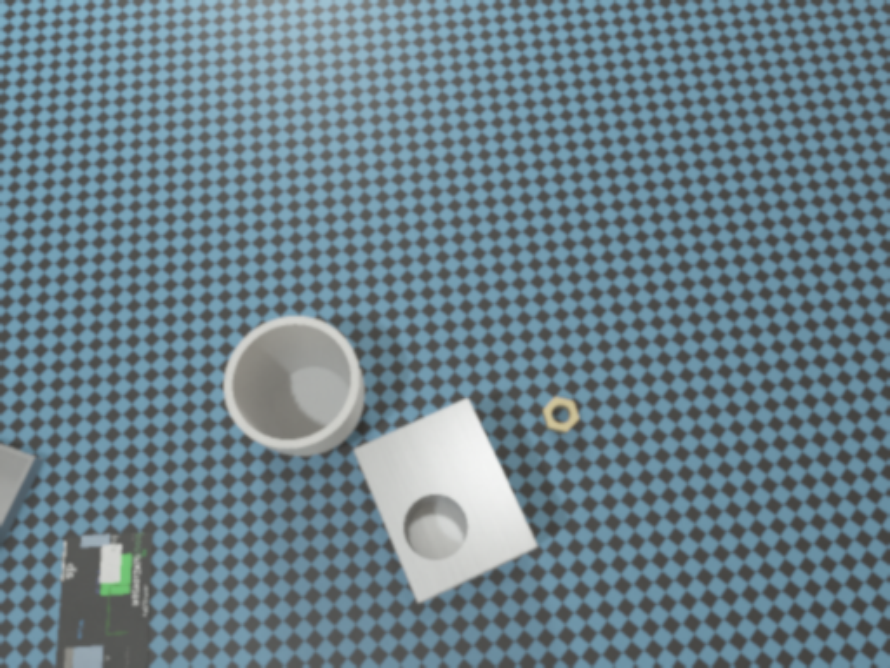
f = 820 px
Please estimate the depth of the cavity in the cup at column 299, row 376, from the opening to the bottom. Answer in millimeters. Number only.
63
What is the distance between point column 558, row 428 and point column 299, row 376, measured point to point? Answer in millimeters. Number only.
165
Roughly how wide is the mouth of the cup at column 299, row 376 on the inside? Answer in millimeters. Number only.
66
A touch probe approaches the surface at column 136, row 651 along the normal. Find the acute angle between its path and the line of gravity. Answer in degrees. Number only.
0
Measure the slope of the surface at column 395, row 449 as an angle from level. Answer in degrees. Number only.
0
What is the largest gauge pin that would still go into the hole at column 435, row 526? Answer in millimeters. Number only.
34
